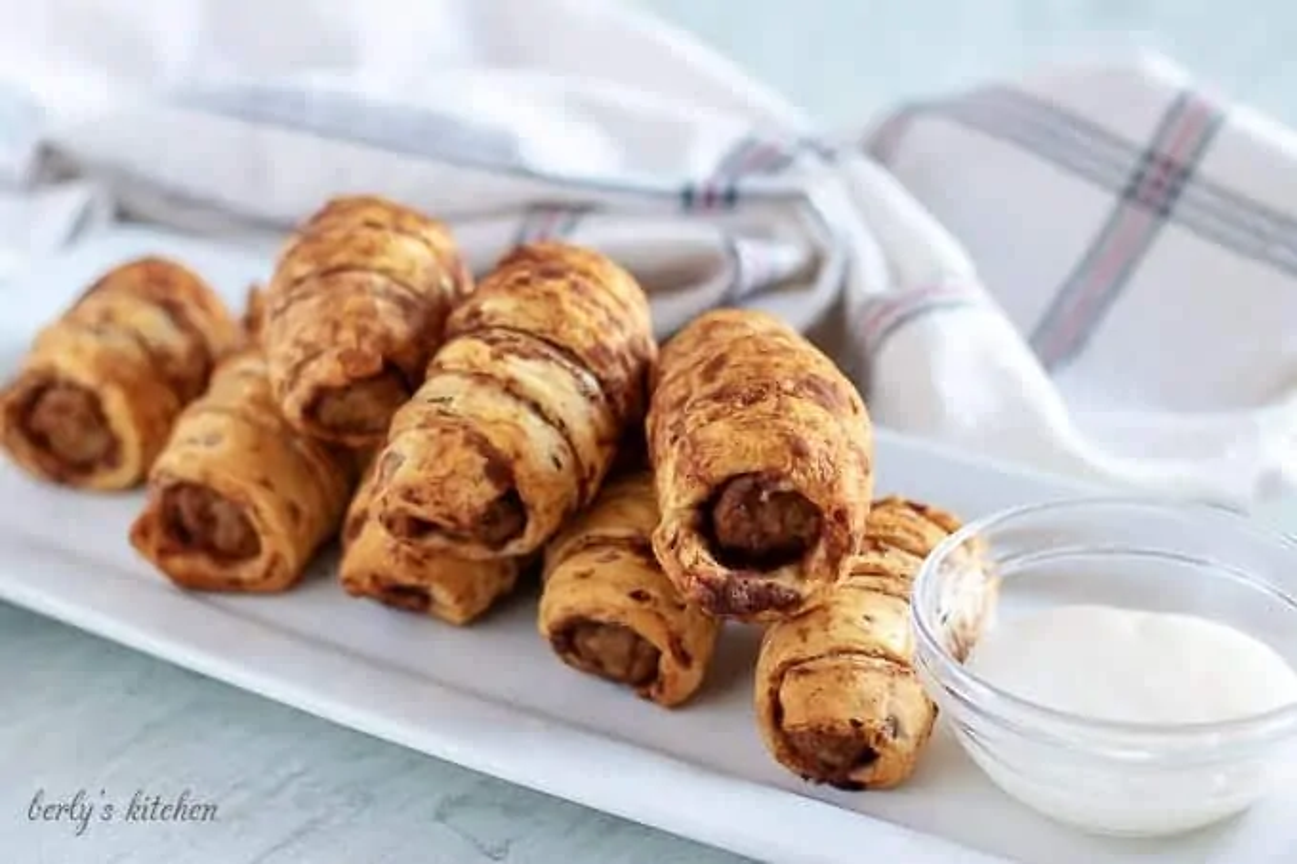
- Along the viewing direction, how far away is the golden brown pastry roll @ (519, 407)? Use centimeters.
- 65.9 centimeters
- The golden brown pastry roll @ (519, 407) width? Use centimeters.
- 3.9 centimeters
